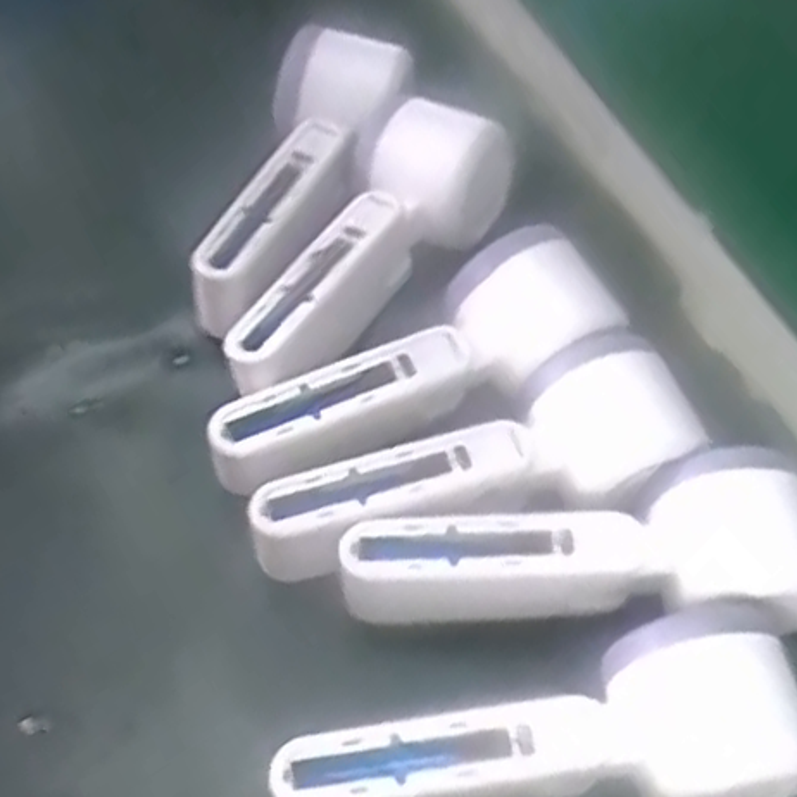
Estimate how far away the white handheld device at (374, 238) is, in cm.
43.5
